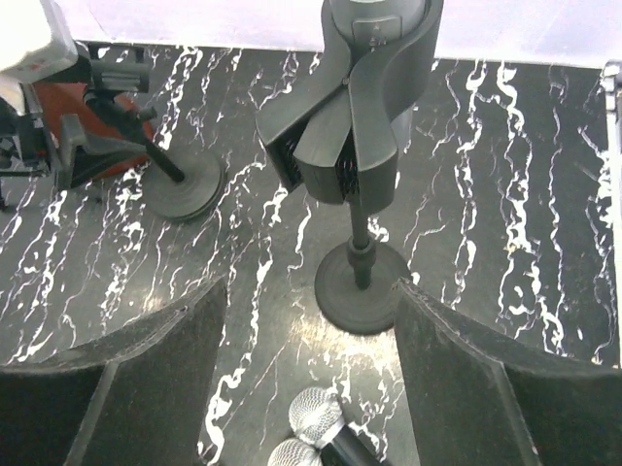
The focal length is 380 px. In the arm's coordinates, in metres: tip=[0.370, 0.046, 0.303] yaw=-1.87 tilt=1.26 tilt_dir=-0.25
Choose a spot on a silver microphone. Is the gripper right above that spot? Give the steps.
Silver microphone: pixel (293, 451)
Going straight down, the gripper lands at: (347, 354)
Offset right in the picture ~ -0.051 m
Offset up in the picture ~ -0.090 m
Picture right, in the arm's axes = (cos(yaw), sin(yaw)) = (cos(-1.87), sin(-1.87)) = (-0.295, -0.956)
Picture up, in the arm's axes = (-sin(yaw), cos(yaw)) = (0.956, -0.295)
Move = offset right * picture right + offset up * picture up = -0.051 * (-0.295, -0.956) + (-0.090) * (0.956, -0.295) = (-0.071, 0.075) m
Goal = tip + move = (0.370, 0.046) + (-0.071, 0.075) = (0.299, 0.121) m
Length of the move = sqrt((-0.071)**2 + 0.075**2) = 0.103 m
Lined up (within 0.02 m)? 0.103 >= 0.02, so no
